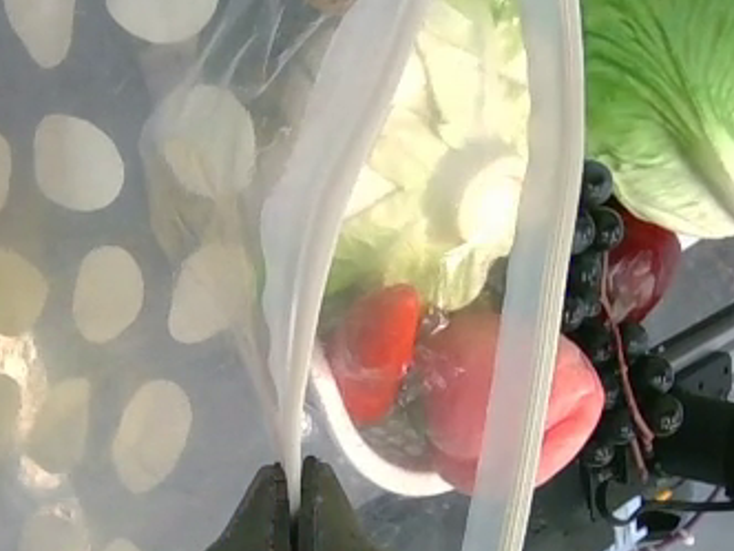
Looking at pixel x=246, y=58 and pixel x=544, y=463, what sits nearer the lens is pixel x=246, y=58.
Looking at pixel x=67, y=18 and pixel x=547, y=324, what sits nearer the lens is pixel x=547, y=324.
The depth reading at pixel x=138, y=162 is thirty-one centimetres.
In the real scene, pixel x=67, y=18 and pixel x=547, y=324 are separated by twenty-two centimetres, point to point.
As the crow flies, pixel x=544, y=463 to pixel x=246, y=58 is nineteen centimetres.
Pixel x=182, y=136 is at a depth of thirty centimetres.
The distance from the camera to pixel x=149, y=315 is thirty-one centimetres.
